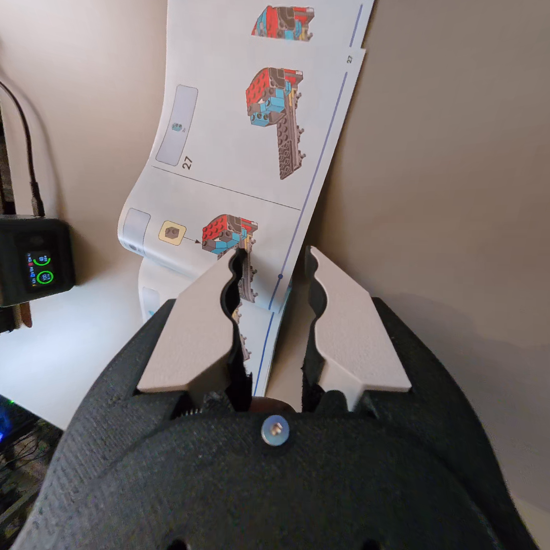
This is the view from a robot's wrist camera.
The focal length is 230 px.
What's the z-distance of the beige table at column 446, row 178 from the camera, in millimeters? 133 millimeters.
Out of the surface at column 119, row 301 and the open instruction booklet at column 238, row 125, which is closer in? The open instruction booklet at column 238, row 125 is the nearer one.
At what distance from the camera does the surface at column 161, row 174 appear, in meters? About 0.169 meters.
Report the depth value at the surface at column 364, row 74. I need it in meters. 0.133 meters.
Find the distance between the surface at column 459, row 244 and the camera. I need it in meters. That's 0.138 meters.
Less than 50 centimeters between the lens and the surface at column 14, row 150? Yes.
